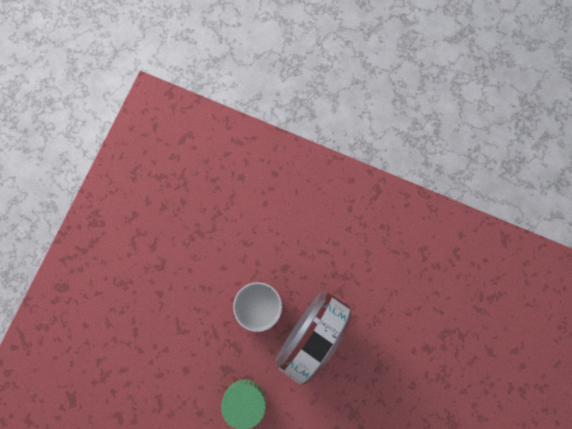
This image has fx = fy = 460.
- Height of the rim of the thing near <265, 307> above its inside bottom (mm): 15
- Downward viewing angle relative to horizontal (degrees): 81
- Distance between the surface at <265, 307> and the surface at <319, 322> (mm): 93
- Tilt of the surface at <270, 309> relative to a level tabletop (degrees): 0
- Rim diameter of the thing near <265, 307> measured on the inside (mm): 46
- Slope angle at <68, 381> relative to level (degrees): 0
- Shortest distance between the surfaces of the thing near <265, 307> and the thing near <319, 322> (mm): 19
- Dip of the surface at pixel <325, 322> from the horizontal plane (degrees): 25
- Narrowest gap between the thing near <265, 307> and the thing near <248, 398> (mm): 50
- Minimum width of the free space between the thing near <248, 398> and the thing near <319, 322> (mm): 33
